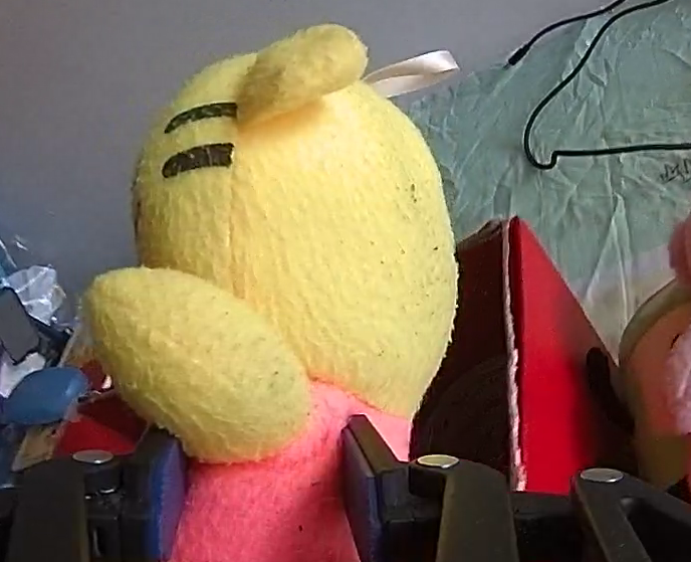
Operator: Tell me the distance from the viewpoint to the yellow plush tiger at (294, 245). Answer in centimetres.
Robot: Approximately 15 centimetres.
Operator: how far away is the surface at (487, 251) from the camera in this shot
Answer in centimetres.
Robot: Estimated at 30 centimetres.
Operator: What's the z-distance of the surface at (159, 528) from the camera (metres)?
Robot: The surface at (159, 528) sits about 0.10 metres away.
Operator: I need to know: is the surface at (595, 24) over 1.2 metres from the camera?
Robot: nope
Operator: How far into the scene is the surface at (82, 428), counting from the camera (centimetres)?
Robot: The camera is 44 centimetres from the surface at (82, 428).
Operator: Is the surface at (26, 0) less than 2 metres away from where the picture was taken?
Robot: yep
